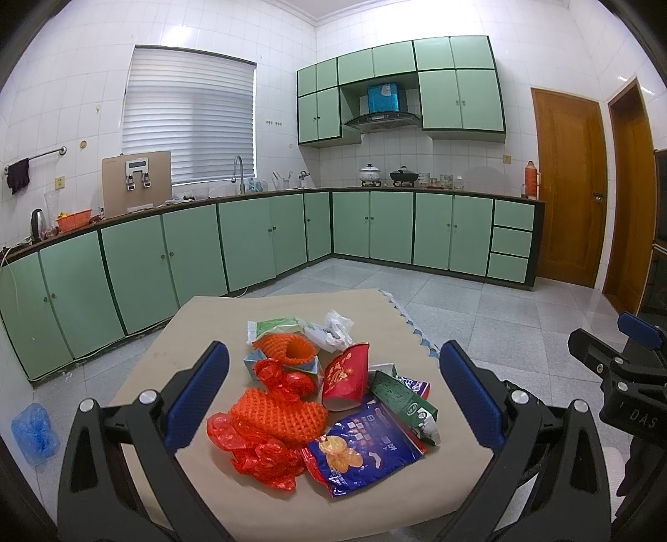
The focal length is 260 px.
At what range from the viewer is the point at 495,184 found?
216.3 centimetres

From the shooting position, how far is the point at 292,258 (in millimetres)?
2383

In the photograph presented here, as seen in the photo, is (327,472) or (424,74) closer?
(327,472)

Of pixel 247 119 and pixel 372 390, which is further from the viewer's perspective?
pixel 247 119

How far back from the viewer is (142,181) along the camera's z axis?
1.301 metres

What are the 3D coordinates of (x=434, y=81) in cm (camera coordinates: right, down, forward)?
(93.1, -181.6, 177.9)

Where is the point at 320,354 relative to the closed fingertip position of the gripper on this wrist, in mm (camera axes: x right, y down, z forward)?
(-28, 110, 315)

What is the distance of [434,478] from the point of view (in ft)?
0.661

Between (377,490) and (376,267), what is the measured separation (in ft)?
7.825

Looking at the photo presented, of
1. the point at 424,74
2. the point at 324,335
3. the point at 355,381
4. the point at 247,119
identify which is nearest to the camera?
the point at 355,381

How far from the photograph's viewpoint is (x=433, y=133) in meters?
2.109

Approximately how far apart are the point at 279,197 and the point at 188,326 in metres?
1.773

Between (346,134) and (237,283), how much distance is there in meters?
1.994

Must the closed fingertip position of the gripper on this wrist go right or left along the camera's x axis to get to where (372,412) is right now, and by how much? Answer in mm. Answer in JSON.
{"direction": "right", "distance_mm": 48}

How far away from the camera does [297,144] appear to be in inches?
113.09

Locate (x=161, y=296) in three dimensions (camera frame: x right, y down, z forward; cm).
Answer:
(-114.6, 15.0, 140.2)

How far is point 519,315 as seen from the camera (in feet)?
4.743

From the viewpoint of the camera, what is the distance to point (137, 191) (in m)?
1.286

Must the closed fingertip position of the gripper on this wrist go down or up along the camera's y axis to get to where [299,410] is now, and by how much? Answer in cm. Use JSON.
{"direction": "down", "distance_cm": 13.3}

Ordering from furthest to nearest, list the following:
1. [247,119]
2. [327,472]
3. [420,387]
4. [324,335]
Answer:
[247,119]
[324,335]
[420,387]
[327,472]

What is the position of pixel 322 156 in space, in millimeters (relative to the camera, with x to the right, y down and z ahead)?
(-178, -1595, 3230)

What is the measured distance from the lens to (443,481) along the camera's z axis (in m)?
0.194

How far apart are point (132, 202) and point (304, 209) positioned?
1.571 meters

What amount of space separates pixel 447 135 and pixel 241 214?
2054 mm

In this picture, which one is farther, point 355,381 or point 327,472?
point 355,381

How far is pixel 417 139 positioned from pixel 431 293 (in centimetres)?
176.6

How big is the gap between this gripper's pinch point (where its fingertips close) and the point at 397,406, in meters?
0.218
